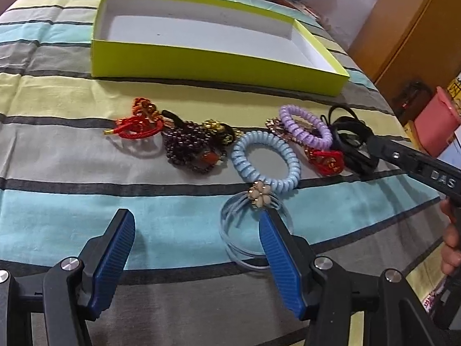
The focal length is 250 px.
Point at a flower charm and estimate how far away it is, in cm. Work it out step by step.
Location: (260, 192)
Opposite edges: (259, 180), (259, 208)
Size in pixels = 208 − 180 = 28 px
True size ≈ 1.7 cm
Distance = focal length × true size ÷ size in pixels = 250 × 1.7 ÷ 28 = 15.2 cm
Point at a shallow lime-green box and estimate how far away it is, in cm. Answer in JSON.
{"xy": [147, 32], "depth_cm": 25.6}
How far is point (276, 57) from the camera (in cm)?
29.7
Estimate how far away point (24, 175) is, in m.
0.126
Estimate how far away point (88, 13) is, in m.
0.263
